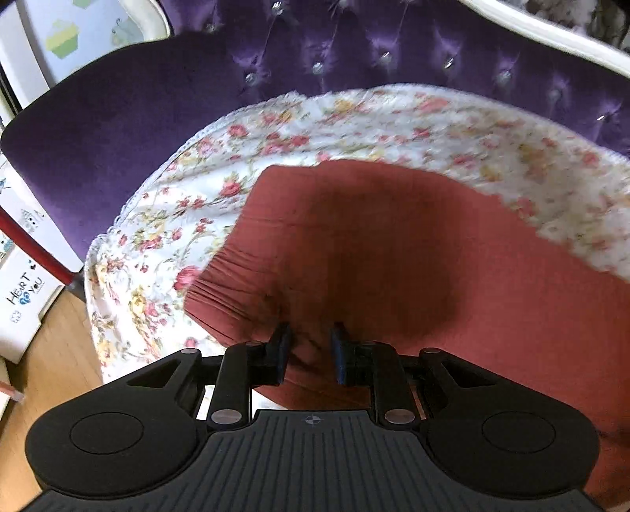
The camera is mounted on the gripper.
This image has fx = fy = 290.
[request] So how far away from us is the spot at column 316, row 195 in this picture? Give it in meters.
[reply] 0.211 meters
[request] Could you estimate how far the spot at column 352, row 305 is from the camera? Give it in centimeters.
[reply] 16.3 centimeters
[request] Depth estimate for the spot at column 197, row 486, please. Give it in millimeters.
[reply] 39 millimeters
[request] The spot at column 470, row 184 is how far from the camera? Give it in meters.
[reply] 0.243 meters
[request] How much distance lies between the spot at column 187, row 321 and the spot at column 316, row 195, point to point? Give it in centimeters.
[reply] 13.8 centimeters
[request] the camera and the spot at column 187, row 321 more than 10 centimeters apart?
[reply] Yep
